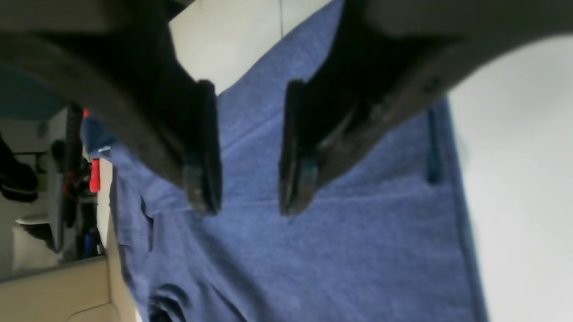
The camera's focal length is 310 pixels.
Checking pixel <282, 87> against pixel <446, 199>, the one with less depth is pixel <446, 199>.
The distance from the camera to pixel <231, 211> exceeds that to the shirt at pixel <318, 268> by 3.2 inches.
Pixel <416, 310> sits 8.3 inches from the camera.
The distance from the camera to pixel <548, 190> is 6.6 inches.
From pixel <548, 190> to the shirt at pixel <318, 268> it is 6.0 inches.
